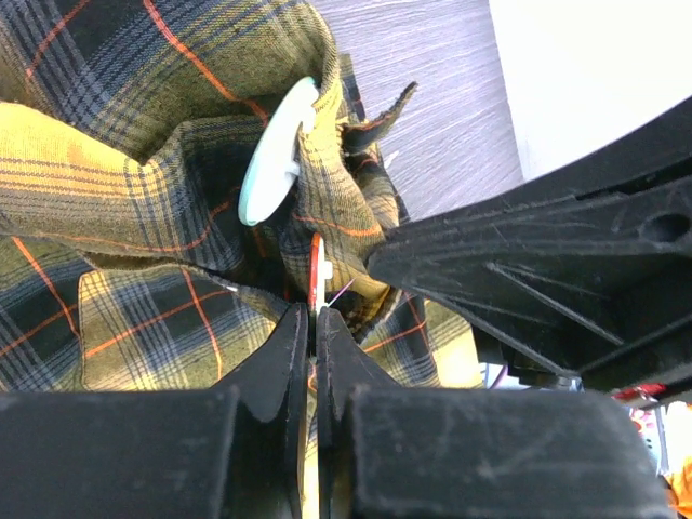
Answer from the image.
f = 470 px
Prompt: Depth difference? the spot at pixel (384, 211) vs. the spot at pixel (80, 440). Give it in mm.
Response: 132mm

Prompt: Give me the range from the camera to the spot at pixel (474, 276). Give it in mm.
Response: 147mm

Prompt: From where the camera is, is the spot at pixel (34, 442) the more distant one compared to the spot at pixel (660, 311)?
Response: no

Prompt: What's the depth to the spot at pixel (635, 151) in mm?
Response: 129mm

